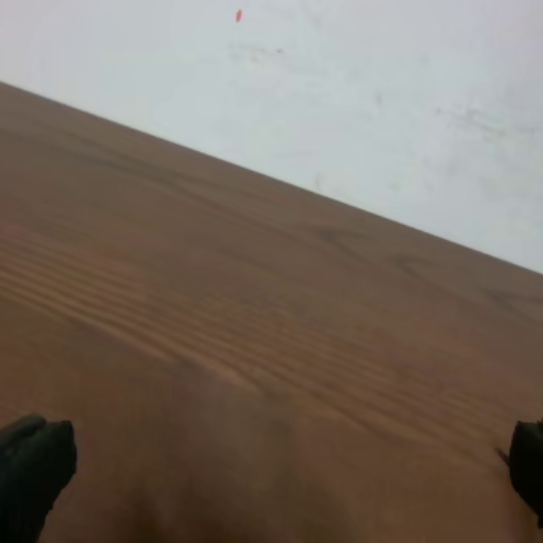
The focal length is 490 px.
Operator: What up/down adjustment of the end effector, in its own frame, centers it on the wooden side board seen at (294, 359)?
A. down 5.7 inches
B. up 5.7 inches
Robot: A. down 5.7 inches
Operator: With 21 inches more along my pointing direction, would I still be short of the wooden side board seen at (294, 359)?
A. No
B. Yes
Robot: A. No
